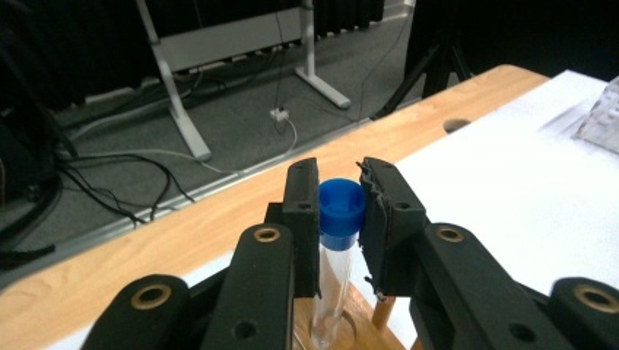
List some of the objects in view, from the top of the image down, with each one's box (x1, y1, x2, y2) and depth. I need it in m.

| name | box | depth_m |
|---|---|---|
| black tripod | [371, 0, 472, 120] | 1.418 |
| grey metal table leg | [136, 0, 212, 162] | 1.411 |
| grey metal table leg | [295, 0, 350, 109] | 1.789 |
| white paper sheet | [388, 71, 619, 349] | 0.318 |
| white power plug | [270, 106, 289, 122] | 1.567 |
| black cable | [63, 155, 194, 220] | 1.292 |

